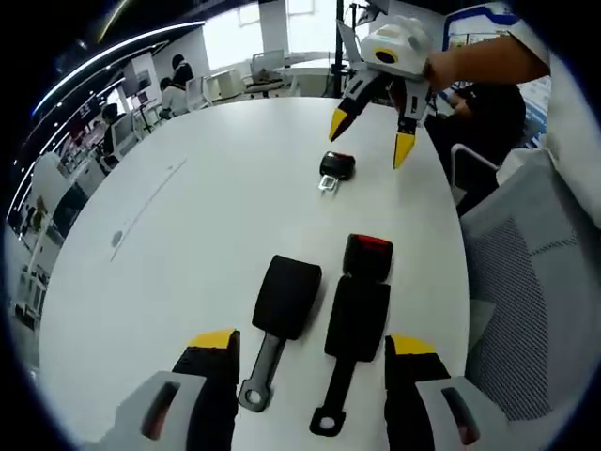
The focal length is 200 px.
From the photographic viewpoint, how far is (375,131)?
15.67 inches

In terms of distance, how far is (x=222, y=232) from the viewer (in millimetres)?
249

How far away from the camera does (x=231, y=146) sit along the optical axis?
1.252 feet

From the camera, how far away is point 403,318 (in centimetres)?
18.0

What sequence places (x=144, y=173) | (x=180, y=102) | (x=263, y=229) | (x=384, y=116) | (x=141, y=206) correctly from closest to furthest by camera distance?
(x=263, y=229) → (x=141, y=206) → (x=144, y=173) → (x=384, y=116) → (x=180, y=102)

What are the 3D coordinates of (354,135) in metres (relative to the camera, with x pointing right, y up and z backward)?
(0.096, 0.225, -0.382)

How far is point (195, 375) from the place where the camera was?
54 mm

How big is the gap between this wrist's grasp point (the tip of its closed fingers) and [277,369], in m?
0.084

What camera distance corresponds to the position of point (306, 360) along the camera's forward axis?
0.163 metres

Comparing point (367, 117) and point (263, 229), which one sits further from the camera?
point (367, 117)

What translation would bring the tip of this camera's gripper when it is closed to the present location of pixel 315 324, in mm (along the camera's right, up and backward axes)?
(1, -24, -68)

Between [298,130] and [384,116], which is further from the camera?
[384,116]

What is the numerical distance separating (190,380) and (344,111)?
11.59 inches

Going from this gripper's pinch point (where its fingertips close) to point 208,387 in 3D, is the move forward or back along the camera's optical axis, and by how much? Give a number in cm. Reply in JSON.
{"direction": "back", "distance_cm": 6.6}

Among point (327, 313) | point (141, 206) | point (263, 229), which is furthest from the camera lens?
point (141, 206)

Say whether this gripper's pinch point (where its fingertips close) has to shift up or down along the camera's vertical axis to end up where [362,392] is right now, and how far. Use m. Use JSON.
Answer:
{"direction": "down", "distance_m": 0.084}

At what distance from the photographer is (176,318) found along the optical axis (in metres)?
0.184

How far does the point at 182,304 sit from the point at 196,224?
0.400 feet

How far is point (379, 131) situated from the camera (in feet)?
1.315

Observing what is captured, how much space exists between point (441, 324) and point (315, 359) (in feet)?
0.465

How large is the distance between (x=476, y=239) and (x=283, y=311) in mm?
279

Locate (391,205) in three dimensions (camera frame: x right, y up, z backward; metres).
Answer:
(0.115, 0.050, -0.265)

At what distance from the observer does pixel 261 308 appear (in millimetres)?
165

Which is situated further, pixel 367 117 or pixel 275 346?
pixel 367 117

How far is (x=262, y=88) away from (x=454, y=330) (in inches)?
111.77

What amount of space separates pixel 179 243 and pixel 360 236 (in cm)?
24.2

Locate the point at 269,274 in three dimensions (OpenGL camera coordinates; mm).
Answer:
(-38, -32, -180)
